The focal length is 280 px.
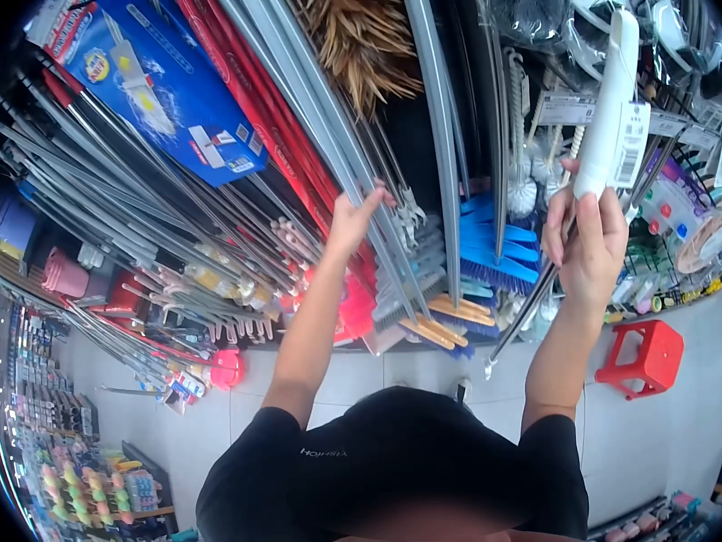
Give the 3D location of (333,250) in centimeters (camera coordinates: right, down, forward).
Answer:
(-4.3, -3.3, 44.1)

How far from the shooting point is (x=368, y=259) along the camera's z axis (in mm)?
996

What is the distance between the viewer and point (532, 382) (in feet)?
1.113

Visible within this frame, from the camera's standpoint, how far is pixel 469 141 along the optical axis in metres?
0.644

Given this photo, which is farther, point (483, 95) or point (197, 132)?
point (483, 95)

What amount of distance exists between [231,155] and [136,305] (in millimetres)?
1329

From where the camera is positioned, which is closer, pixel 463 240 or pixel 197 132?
pixel 197 132

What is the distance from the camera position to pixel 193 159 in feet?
1.382

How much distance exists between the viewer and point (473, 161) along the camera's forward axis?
71.9 centimetres

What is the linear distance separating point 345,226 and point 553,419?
0.446m

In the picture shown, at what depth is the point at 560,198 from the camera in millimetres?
177

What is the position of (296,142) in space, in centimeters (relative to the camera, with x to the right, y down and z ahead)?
(-13.5, -26.2, 52.0)

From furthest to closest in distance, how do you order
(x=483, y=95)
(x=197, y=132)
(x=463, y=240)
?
(x=463, y=240) → (x=483, y=95) → (x=197, y=132)

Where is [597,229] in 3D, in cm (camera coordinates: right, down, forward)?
(17.1, -3.0, 14.6)

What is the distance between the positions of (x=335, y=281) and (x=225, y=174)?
0.988 feet

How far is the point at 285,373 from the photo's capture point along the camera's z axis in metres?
0.432

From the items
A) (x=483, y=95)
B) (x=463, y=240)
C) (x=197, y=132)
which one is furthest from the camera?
(x=463, y=240)

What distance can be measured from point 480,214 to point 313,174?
497mm

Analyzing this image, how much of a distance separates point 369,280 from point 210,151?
68.8cm

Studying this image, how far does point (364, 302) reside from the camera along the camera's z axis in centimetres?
101.8

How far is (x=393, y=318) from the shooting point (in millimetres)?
1027

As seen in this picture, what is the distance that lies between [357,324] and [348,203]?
0.690 m
